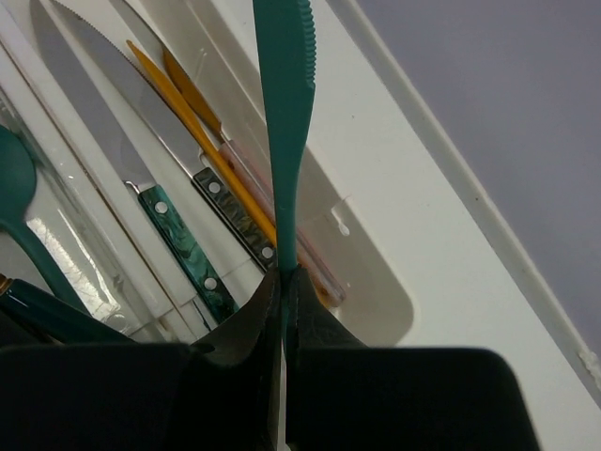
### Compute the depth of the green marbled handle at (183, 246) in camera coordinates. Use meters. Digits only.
0.187

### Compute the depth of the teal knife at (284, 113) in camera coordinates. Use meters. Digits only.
0.093

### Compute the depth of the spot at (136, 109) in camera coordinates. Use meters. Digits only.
0.202

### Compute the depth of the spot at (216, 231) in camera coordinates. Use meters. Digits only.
0.203

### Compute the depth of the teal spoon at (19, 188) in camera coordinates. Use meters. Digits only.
0.164

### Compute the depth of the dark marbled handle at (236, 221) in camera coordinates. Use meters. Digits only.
0.207

